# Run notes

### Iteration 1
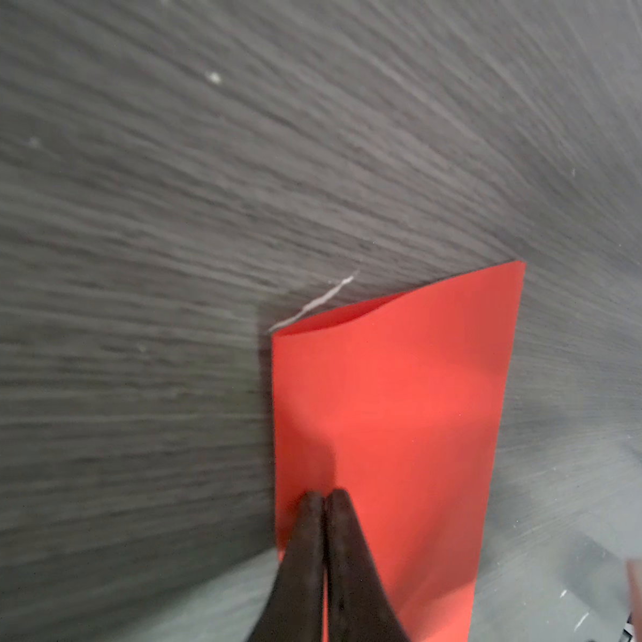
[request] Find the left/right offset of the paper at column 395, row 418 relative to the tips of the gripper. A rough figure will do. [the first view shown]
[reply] 2 centimeters right.

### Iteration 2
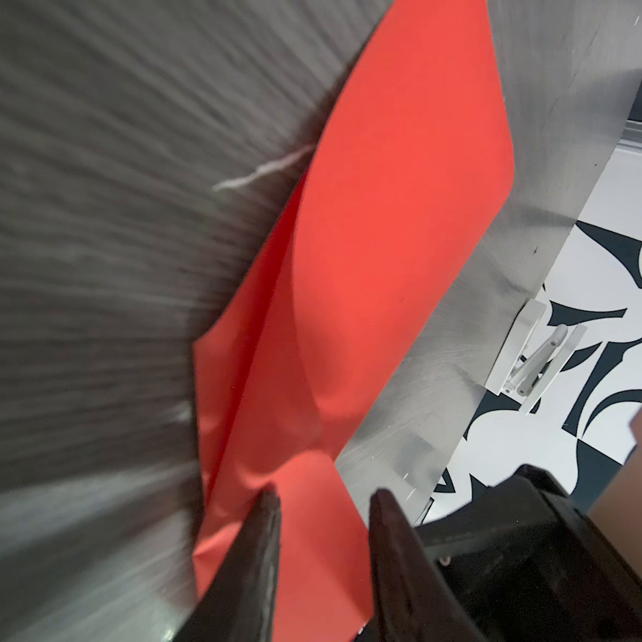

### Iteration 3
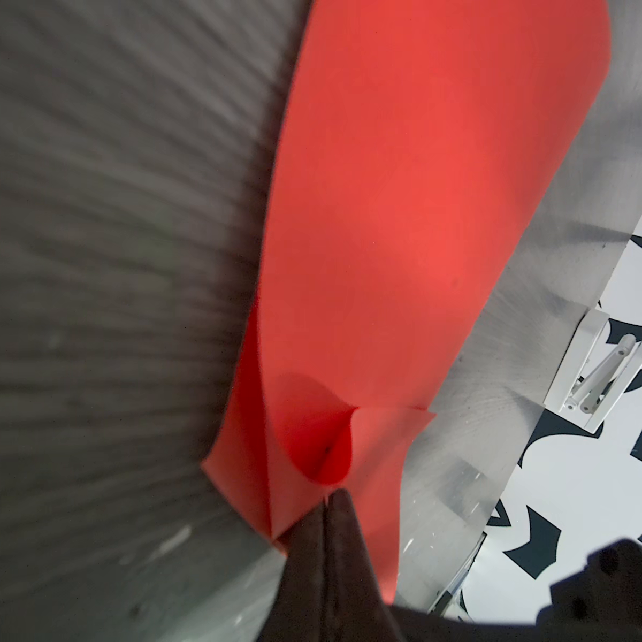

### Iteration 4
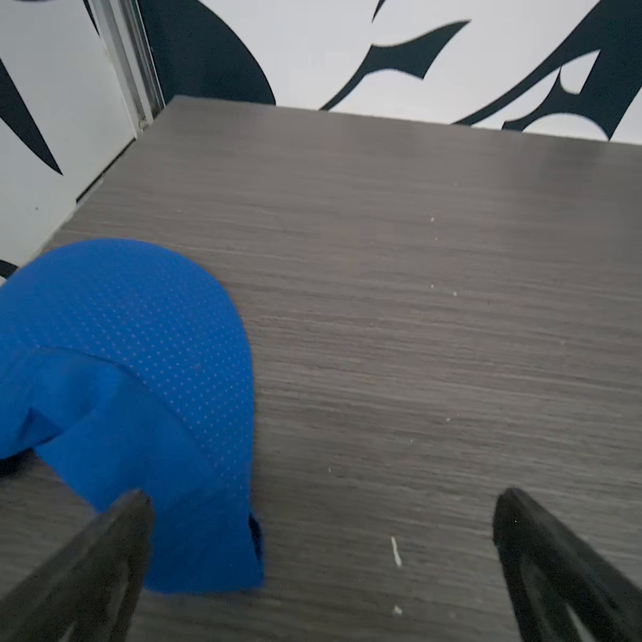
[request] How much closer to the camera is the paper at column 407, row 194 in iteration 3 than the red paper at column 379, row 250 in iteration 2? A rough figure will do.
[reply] 3 centimeters.
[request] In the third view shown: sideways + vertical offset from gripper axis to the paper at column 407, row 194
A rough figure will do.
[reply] 2 centimeters right, 7 centimeters up.
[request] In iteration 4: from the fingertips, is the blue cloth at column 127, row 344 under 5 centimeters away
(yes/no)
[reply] No.
